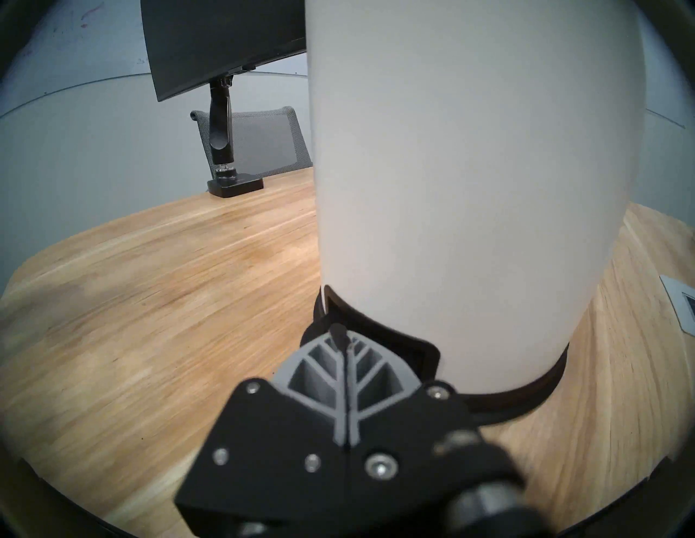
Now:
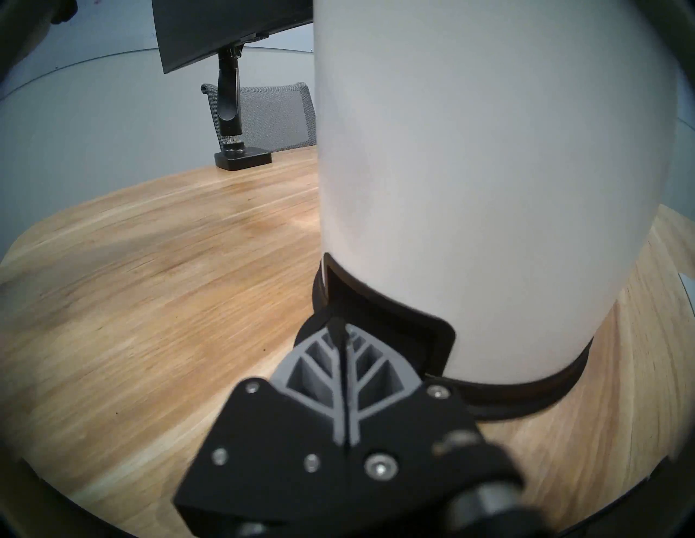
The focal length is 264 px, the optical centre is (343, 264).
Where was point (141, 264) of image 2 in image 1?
[147, 296]
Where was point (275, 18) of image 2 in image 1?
[264, 52]
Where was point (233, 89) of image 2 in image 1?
[224, 118]
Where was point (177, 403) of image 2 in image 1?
[198, 426]
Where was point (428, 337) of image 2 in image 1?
[418, 356]
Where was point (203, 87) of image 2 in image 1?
[193, 114]
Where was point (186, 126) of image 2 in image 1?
[175, 150]
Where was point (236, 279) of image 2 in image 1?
[240, 308]
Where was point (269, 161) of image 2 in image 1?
[261, 187]
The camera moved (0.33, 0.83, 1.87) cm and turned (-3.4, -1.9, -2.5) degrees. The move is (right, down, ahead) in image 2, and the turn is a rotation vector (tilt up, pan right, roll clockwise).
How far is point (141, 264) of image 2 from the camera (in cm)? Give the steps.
Match in image 1: (147, 296)
Lens distortion: too large to triangulate
Estimated depth ≈ 21.1 cm
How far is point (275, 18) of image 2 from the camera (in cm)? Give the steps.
Match in image 1: (264, 52)
Lens distortion: too large to triangulate
Estimated depth ≈ 32.3 cm
